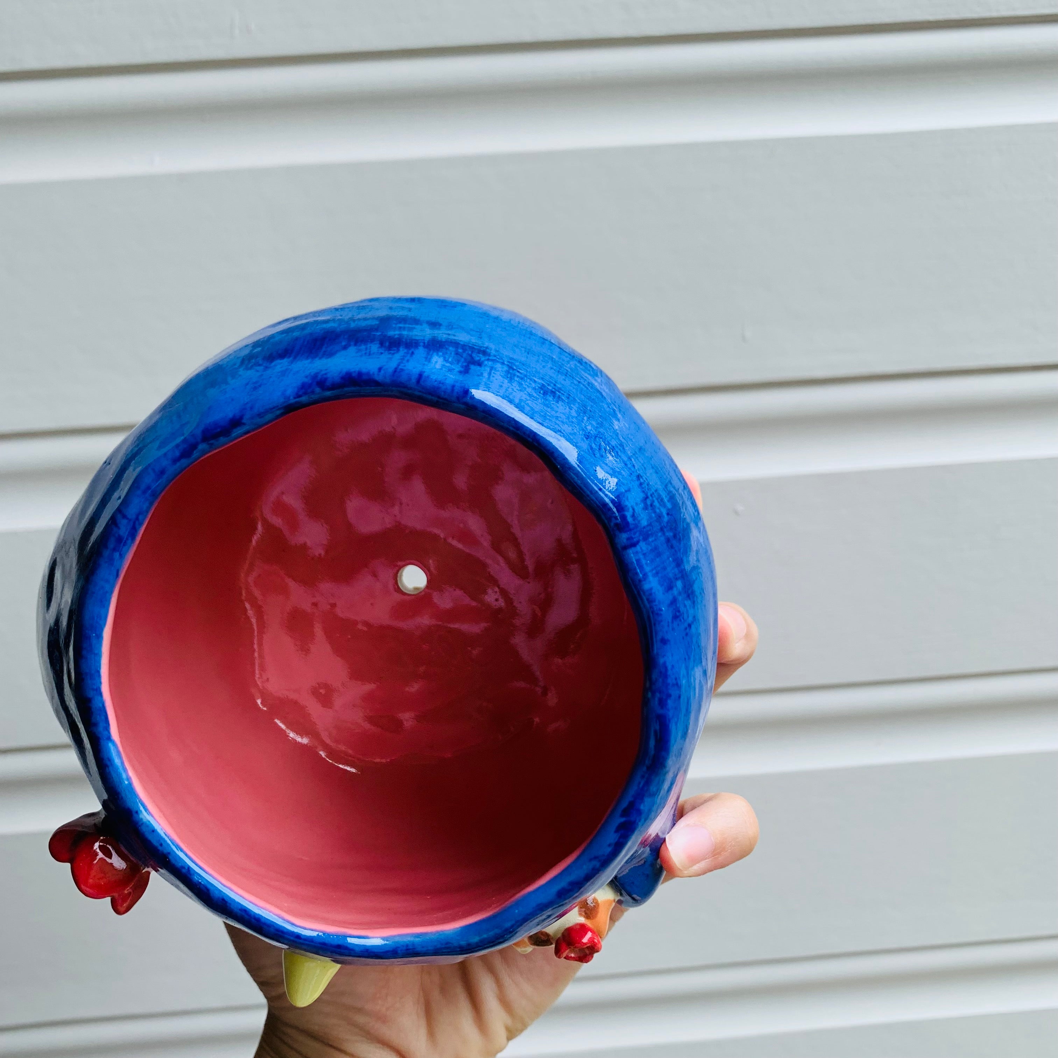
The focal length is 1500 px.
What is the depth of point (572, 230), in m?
0.430
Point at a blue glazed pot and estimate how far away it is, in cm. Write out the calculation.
Location: (494, 399)
Endpoints: (65, 531), (711, 616)
Apparent span = sqrt((711 - 65)**2 + (616 - 531)**2) = 652 px
Actual span ~ 12.4 cm
Depth = focal length * actual span / apparent span = 1500 * 12.4 / 652 = 28.5 cm
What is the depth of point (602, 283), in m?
0.436
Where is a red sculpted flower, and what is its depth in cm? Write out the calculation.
Location: (98, 862)
Endpoints: (62, 824), (136, 899)
Apparent span = sqrt((136 - 62)**2 + (899 - 824)**2) = 105 px
Actual span ~ 2.2 cm
Depth = focal length * actual span / apparent span = 1500 * 2.2 / 105 = 31.4 cm
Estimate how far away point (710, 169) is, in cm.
42.6
